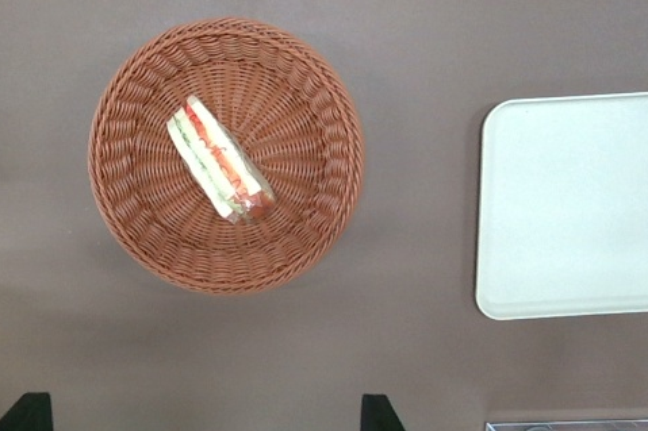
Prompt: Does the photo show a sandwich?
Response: yep

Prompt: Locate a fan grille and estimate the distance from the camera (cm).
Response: not in the image

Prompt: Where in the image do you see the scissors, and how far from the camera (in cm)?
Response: not in frame

